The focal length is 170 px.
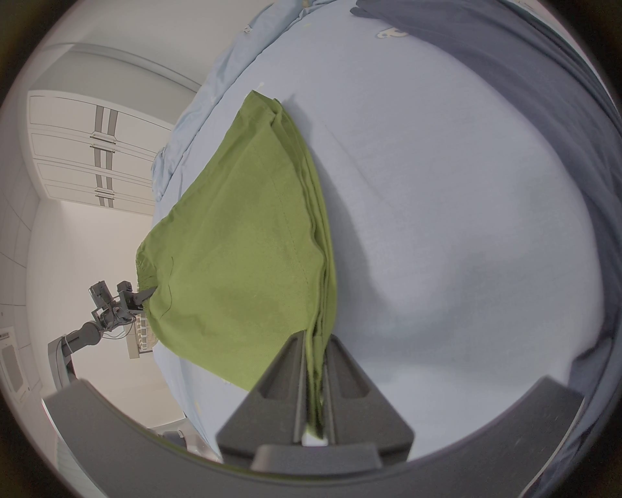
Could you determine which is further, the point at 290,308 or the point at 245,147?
the point at 245,147

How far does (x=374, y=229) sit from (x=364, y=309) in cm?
4.3

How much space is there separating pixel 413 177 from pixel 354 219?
4.0cm

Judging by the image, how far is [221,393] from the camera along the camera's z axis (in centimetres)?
16.6

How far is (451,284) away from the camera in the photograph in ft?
0.20

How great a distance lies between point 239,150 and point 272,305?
0.15 metres

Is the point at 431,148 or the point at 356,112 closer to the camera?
the point at 431,148

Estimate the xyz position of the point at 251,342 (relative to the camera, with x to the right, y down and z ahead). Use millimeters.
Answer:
(-46, 73, 118)

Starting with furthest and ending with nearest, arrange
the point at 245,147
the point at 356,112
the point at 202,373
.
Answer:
the point at 202,373, the point at 245,147, the point at 356,112

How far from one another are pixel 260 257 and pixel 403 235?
0.310ft

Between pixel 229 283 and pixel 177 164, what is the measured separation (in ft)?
2.30

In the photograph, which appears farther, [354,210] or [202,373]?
[202,373]

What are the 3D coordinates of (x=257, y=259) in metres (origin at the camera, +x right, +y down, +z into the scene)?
(-0.039, 0.008, 0.122)

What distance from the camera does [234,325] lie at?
0.13 metres

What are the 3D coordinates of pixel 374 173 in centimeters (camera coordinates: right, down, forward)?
(3.7, -4.3, 8.9)

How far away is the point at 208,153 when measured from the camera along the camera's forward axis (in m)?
0.27

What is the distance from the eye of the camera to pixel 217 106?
33.6 centimetres

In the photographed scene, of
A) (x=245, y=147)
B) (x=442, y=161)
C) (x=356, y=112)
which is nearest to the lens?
(x=442, y=161)

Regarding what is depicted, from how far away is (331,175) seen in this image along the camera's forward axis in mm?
104

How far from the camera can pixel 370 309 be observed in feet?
0.27

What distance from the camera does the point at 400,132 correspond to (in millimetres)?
80

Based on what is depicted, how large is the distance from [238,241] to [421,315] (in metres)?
0.14

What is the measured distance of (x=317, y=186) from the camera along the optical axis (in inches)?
3.98
